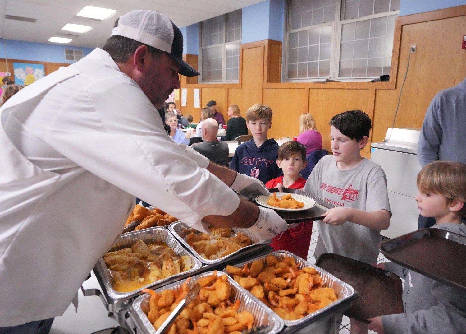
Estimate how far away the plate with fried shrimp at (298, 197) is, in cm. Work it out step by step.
Endpoints: (254, 199), (316, 204)
Physical size ≈ 29.6 cm
Size in the image = √((316 − 254)² + (204 − 199)²) = 62 px
Focal length ≈ 320 px
Depth = focal length × physical size ÷ size in the image = 320 × 29.6 ÷ 62 = 152.8 cm
